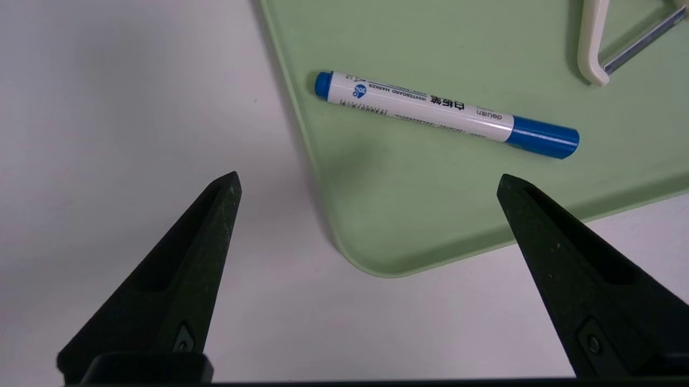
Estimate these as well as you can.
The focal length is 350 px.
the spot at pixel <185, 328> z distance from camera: 0.08 m
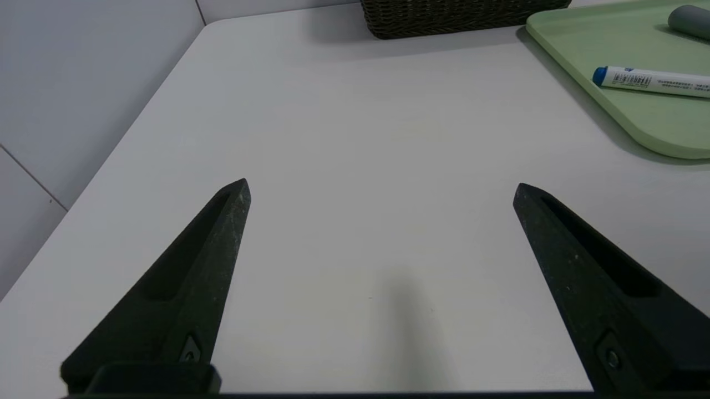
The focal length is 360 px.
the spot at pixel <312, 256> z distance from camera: 0.22 m
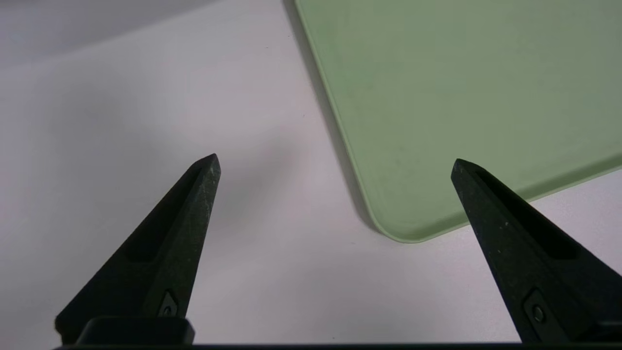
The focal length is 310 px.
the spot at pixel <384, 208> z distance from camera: 0.24 m
